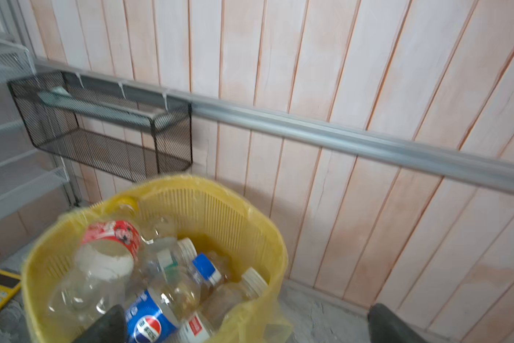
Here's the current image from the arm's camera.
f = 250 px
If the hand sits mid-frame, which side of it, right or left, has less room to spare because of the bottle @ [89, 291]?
left
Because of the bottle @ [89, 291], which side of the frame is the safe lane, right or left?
right
